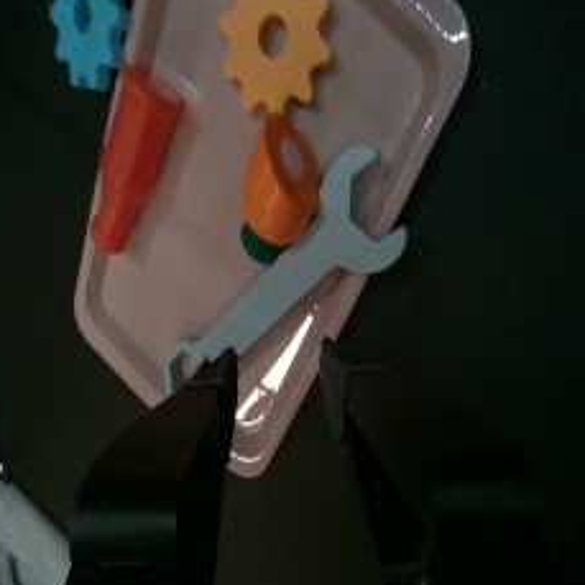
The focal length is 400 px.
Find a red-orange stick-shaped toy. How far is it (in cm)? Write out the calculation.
Pixel: (131, 157)
Opposite edges: (103, 153), (163, 167)
Apparent size = √((163 - 103)² + (167 - 153)²) = 62 px
True size ≈ 3.1 cm
Depth = focal length × true size / apparent size = 400 × 3.1 / 62 = 20.0 cm
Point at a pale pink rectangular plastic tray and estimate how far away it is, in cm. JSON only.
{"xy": [417, 67], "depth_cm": 17.5}
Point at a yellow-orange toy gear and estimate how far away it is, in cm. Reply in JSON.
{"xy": [277, 42], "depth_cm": 18.8}
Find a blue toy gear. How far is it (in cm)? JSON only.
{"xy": [90, 21], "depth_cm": 20.5}
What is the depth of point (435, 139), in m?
0.17
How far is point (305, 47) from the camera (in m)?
0.18
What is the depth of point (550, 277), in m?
0.18
